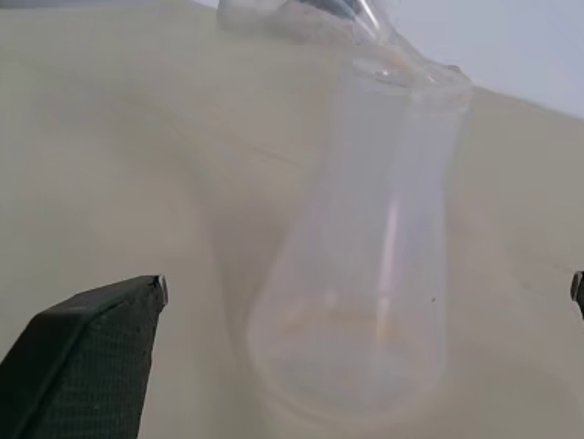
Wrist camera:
What distance is the surface at <73, 377> from the camera at? Round it. Don't use digits.
Answer: Seven centimetres.
What distance is the surface at <102, 353> from the camera at? Round it. Don't use digits.
Answer: Eight centimetres.
What distance is the surface at <93, 377> from the camera at? Round it. Don't use digits.
Answer: Seven centimetres.
What distance is the surface at <40, 382> from the camera at? Round it. Don't use digits.
Answer: Six centimetres.
What distance is the surface at <298, 427> from the camera at? Round it. Don't use digits.
Answer: Twenty-three centimetres.
What distance is the surface at <123, 388> from the camera at? Round it. Don't use digits.
Answer: Eight centimetres.
What's the length of the vector from the surface at <73, 377> to the surface at <298, 427>? Round it. Don't use digits.
Answer: Seventeen centimetres.
If you stretched a string from the surface at <123, 388> straight to the surface at <102, 353>, how long would it be? Round it. Don't use digits.
Answer: One centimetre.
